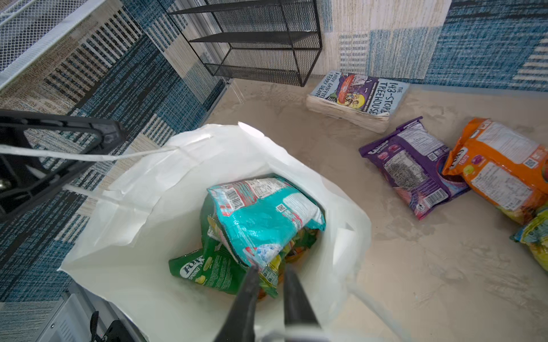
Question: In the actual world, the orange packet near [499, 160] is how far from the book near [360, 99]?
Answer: About 25.1 cm.

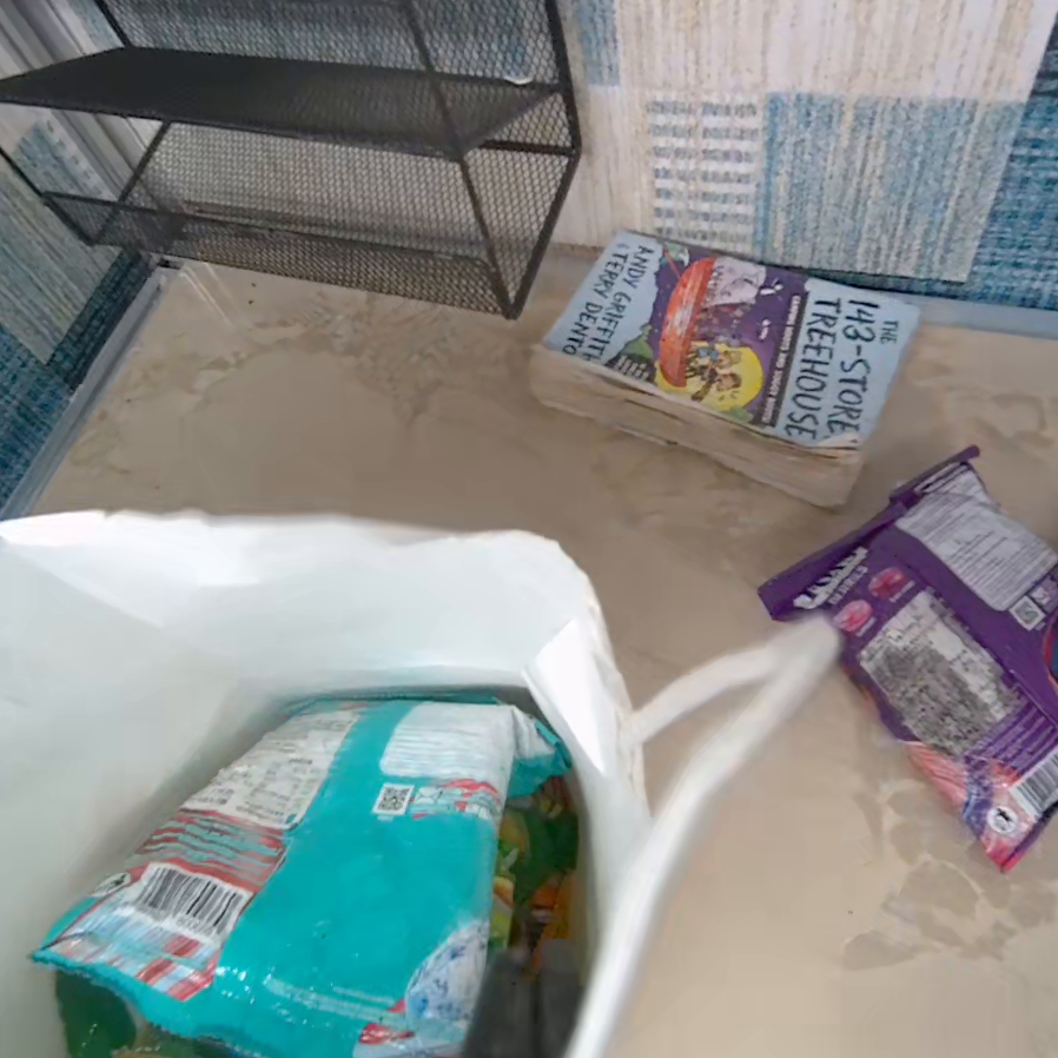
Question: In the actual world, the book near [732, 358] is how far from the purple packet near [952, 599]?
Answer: About 17.4 cm.

